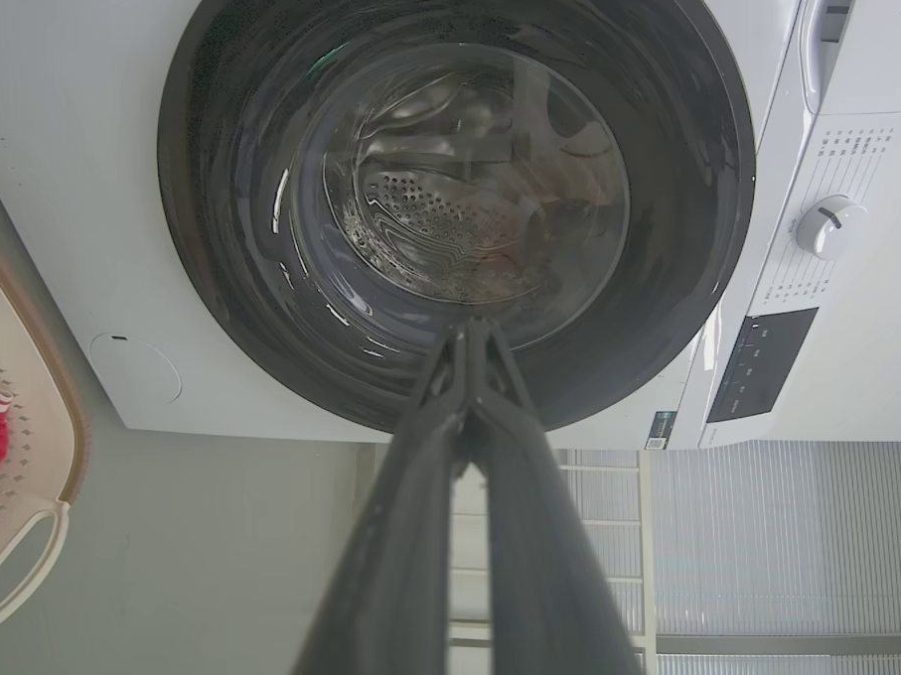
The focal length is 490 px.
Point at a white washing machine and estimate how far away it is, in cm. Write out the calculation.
Position in the image: (328, 155)
Opposite edges: (5, 204), (869, 204)
Size in pixels = 869 - 5 = 864 px
Physical size ≈ 83.1 cm
Depth = focal length * physical size / size in pixels = 490 * 83.1 / 864 = 47.1 cm
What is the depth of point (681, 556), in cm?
180.5
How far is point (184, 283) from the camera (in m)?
0.502
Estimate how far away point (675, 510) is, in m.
1.843
